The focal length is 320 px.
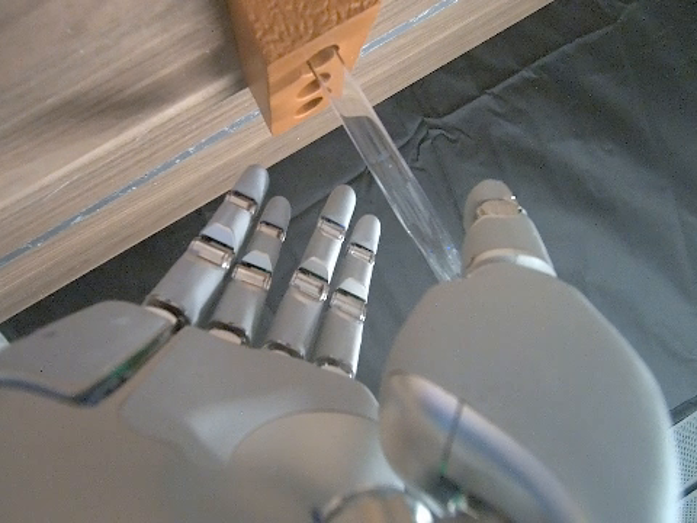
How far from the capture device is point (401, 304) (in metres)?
0.620

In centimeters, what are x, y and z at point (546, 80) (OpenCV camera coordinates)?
(34.6, -29.4, 61.6)

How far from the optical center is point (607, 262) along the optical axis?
688 mm

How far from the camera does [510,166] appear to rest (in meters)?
0.624

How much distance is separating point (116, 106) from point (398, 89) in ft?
1.546

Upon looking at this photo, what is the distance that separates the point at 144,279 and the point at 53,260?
19.8 cm

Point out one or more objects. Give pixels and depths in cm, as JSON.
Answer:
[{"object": "block", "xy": [296, 58], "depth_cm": 13.5}]

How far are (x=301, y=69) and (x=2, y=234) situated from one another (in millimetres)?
244

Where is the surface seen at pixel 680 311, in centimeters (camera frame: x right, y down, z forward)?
(68.4, 9.8, 73.6)

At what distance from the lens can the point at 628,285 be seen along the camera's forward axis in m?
0.704

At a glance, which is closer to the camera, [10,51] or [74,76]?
[10,51]

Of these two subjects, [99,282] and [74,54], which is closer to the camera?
[74,54]

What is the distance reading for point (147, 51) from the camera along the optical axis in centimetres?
14.0

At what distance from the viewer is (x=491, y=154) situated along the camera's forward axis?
0.614m

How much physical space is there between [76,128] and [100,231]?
22.6 cm

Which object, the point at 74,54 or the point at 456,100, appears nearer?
the point at 74,54

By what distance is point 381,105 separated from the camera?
56.4 centimetres

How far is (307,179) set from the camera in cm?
55.5
